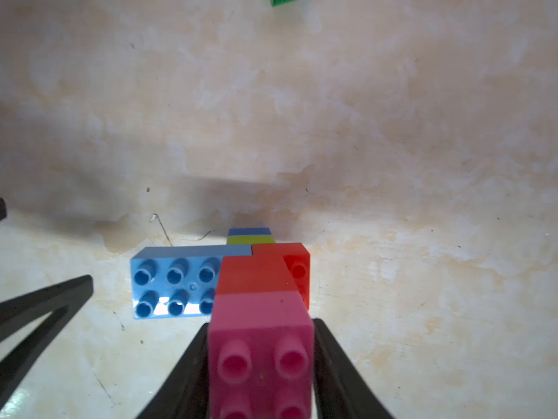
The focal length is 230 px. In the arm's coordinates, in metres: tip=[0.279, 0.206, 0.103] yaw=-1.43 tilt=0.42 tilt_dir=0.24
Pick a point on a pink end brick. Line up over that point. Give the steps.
Pink end brick: pixel (259, 363)
Where the gripper would land: (264, 335)
Offset right in the image ~ -0.001 m
Offset up in the image ~ 0.002 m
Image right, in the arm's axes = (cos(yaw), sin(yaw)) = (cos(-1.43), sin(-1.43)) = (0.140, -0.990)
Image up, in the arm's axes = (-sin(yaw), cos(yaw)) = (0.990, 0.140)
Move = offset right * image right + offset up * image up = -0.001 * (0.140, -0.990) + 0.002 * (0.990, 0.140) = (0.002, 0.001) m
New position = tip + move = (0.279, 0.206) + (0.002, 0.001) = (0.281, 0.207) m
Distance to move = sqrt(0.002**2 + 0.001**2) = 0.002 m
Lined up before the move (within 0.02 m)? 0.002 < 0.02, so yes
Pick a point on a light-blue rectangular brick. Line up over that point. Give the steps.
Light-blue rectangular brick: pixel (175, 287)
Where the gripper would land: (264, 335)
Offset right in the image ~ -0.050 m
Offset up in the image ~ 0.004 m
Image right, in the arm's axes = (cos(yaw), sin(yaw)) = (cos(-1.43), sin(-1.43)) = (0.140, -0.990)
Image up, in the arm's axes = (-sin(yaw), cos(yaw)) = (0.990, 0.140)
Move = offset right * image right + offset up * image up = -0.050 * (0.140, -0.990) + 0.004 * (0.990, 0.140) = (-0.003, 0.050) m
New position = tip + move = (0.279, 0.206) + (-0.003, 0.050) = (0.276, 0.256) m
Distance to move = sqrt((-0.003)**2 + 0.050**2) = 0.050 m
Lined up before the move (within 0.02 m)? 0.050 >= 0.02, so no
